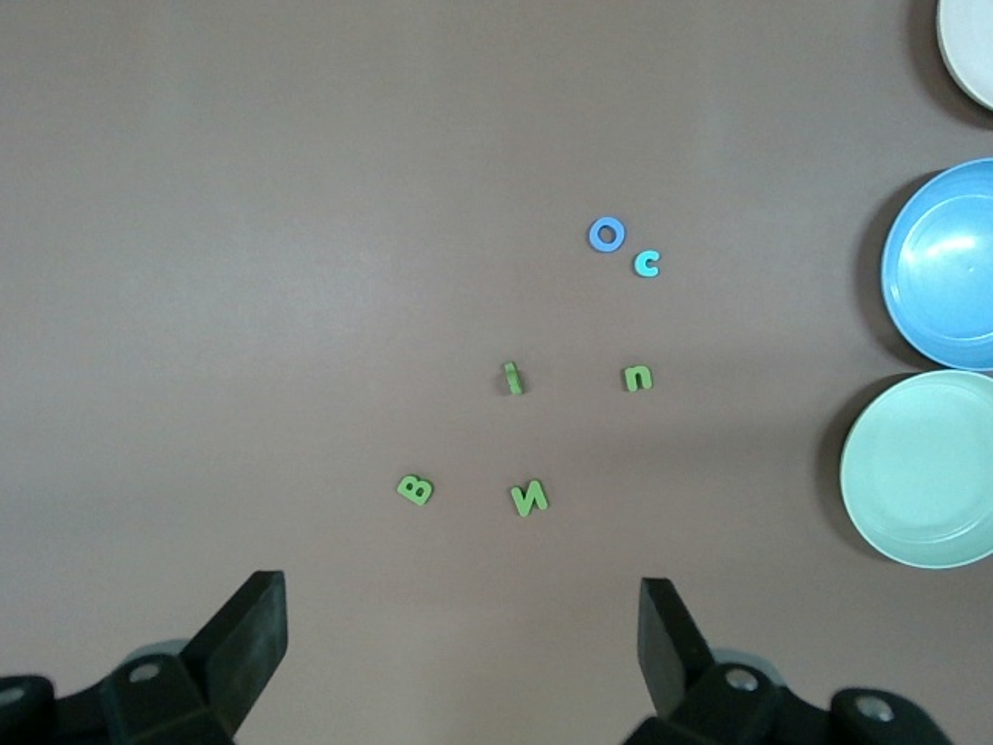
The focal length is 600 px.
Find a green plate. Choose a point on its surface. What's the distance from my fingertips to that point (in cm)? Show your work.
Where the fingertips would meet: pixel (463, 606), depth: about 16.4 cm
Green plate: pixel (919, 446), depth: about 60.4 cm
Forward = object depth - fingertip depth = 60.4 - 16.4 = 44.0 cm
Right of the fingertips: about 43.4 cm
Down from the fingertips: about 0.6 cm
Straight-line distance = sqrt(forward^2 + right^2 + down^2) = sqrt(44.0^2 + 43.4^2 + 0.6^2) = 61.8 cm
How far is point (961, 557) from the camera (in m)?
0.598
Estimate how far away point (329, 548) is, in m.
0.625
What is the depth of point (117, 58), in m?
0.575
